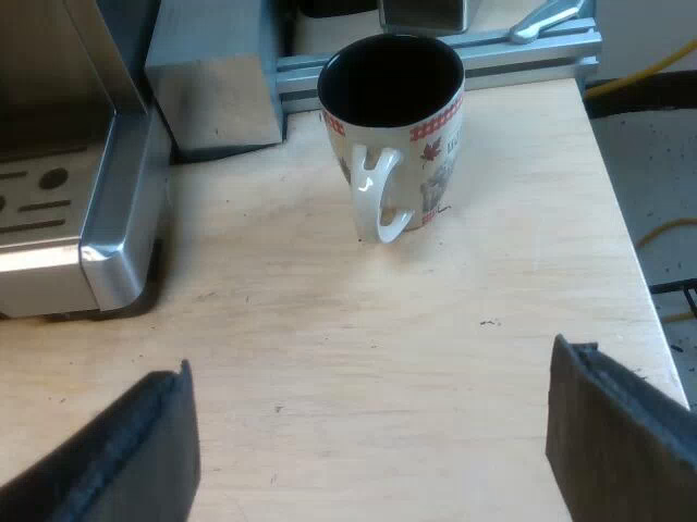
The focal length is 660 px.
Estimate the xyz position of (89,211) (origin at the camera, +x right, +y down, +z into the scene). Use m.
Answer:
(-0.160, -0.037, 0.399)

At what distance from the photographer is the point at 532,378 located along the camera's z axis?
1.170 ft

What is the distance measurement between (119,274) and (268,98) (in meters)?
0.163

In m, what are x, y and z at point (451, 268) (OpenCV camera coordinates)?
(0.057, -0.003, 0.410)

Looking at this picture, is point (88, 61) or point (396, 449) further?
point (88, 61)

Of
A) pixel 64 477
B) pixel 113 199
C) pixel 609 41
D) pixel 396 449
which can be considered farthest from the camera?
pixel 609 41

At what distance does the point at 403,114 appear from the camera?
42.0 cm

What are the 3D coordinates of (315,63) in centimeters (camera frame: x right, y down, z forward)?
(-3.3, -15.9, 50.6)

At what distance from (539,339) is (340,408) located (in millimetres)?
117

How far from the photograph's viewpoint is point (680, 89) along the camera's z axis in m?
1.594

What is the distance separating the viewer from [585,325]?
372 mm

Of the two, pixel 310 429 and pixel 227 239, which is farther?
pixel 227 239

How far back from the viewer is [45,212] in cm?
40.2

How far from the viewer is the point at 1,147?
44.7 centimetres

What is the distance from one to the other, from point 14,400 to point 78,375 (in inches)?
1.51

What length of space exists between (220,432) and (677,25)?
134.2 centimetres

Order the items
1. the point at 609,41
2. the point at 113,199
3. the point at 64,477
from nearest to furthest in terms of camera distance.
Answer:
the point at 64,477 → the point at 113,199 → the point at 609,41

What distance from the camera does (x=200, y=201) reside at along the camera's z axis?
0.475 meters

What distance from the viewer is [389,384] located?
1.202 feet

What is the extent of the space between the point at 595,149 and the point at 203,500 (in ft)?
1.093

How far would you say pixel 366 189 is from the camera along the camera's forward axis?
35.7 cm

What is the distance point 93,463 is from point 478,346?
0.314 m

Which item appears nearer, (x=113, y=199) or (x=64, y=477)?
(x=64, y=477)
